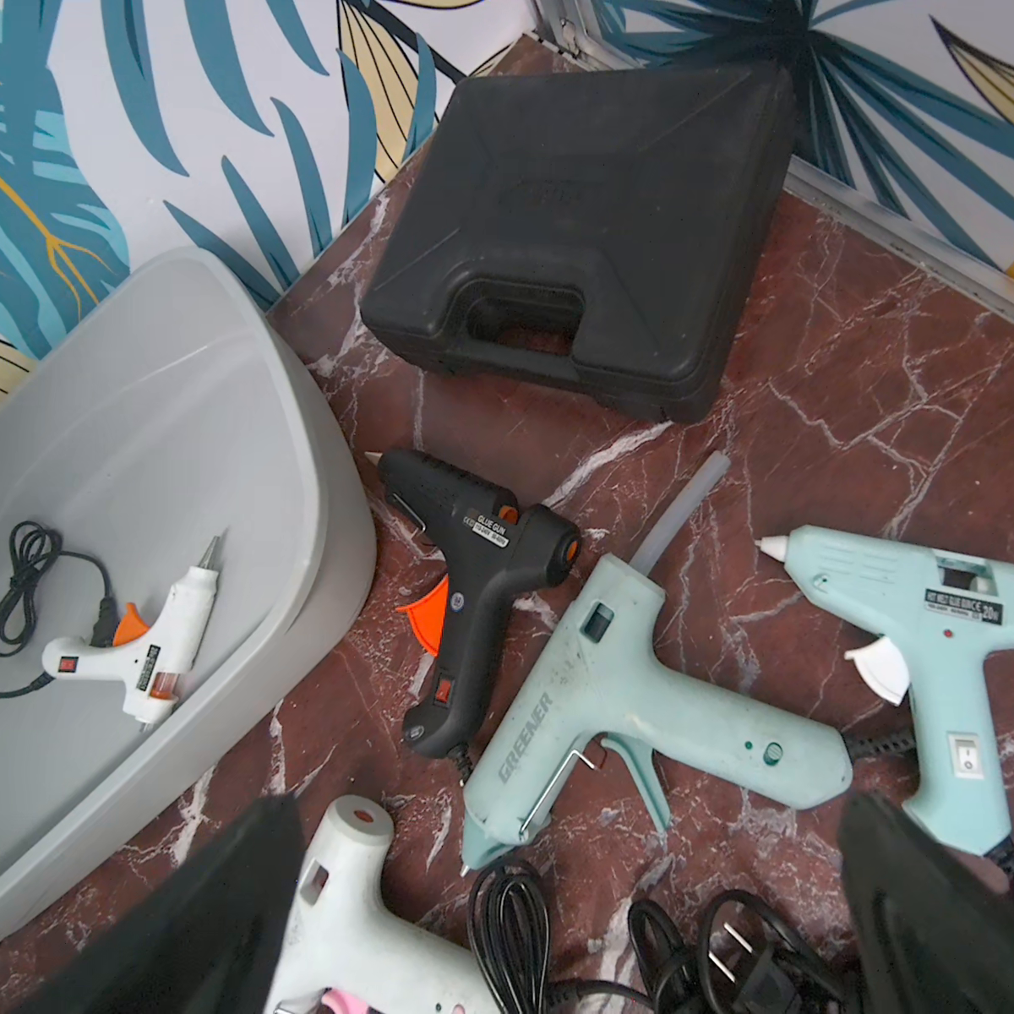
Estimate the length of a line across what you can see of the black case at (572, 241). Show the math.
True size ≈ 18.5 cm
Edge pixels: (540, 383), (611, 72)
Apparent size = sqrt((611 - 540)^2 + (383 - 72)^2) = 319 px
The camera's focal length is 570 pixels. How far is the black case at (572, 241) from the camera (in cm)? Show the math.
Distance = focal length * true size / apparent size = 570 * 18.5 / 319 = 33.1 cm
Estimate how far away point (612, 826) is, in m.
0.30
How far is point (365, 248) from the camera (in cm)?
48.5
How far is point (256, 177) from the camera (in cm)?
46.8
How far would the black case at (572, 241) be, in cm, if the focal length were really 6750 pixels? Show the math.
Distance = focal length * true size / apparent size = 6750 * 18.5 / 319 = 391.5 cm
